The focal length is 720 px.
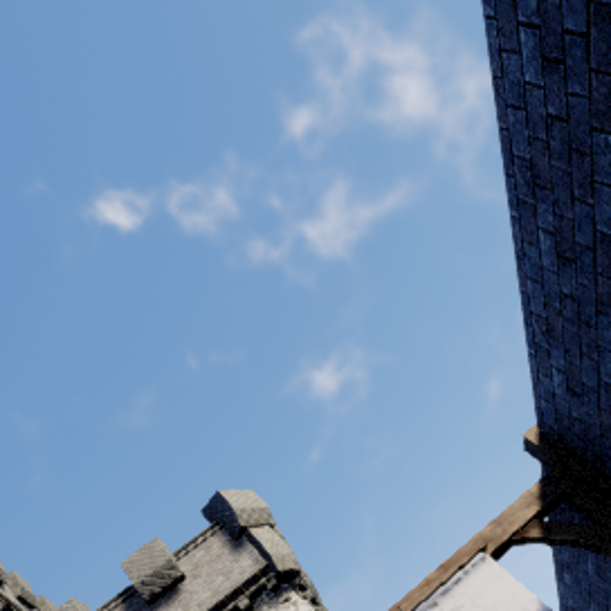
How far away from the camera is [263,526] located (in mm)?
22713

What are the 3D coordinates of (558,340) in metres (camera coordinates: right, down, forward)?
(2.83, 0.40, 7.77)

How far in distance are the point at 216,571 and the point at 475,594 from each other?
15.8m

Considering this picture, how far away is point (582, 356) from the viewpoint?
7515mm

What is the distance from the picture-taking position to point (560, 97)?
6032mm

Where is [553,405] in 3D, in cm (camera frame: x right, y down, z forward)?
(311, 125, 857)

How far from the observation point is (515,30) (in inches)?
241

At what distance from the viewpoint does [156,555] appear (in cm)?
2227

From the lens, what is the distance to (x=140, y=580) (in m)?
21.7

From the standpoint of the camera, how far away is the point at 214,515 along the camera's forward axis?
23.5 m

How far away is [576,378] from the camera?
7844mm

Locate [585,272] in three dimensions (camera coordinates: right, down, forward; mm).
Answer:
(2721, -295, 6815)

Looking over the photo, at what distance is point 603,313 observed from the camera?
6870 millimetres
